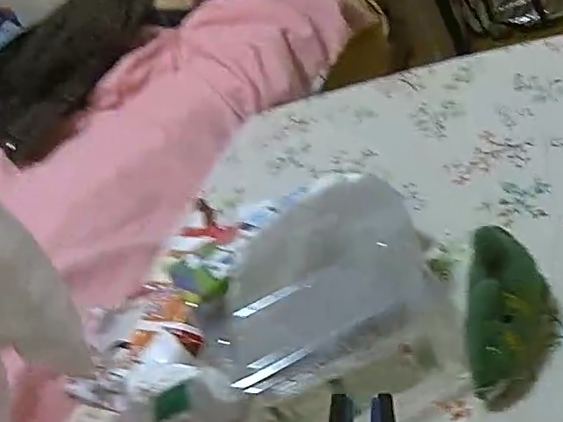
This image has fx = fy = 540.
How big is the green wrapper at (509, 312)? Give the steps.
True size ≈ 7.3 cm
Edges: (507, 231), (513, 404)
Size in the image = √((513 − 507)² + (404 − 231)²) = 173 px
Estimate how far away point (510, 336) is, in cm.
20.6
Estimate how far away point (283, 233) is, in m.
0.240
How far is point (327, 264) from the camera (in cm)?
23.2
